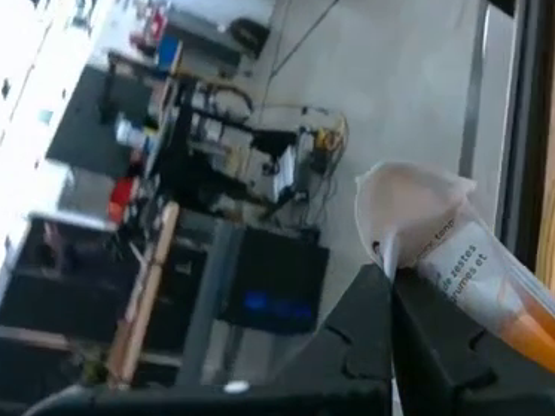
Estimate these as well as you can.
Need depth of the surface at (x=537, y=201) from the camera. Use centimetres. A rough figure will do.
27 cm
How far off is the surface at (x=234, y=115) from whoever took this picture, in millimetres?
3357 mm
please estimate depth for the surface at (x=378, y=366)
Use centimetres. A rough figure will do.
6 cm
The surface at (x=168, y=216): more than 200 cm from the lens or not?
yes
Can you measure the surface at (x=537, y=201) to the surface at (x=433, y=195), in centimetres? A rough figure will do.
21 cm
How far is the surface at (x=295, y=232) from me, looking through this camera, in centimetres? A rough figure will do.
288 cm
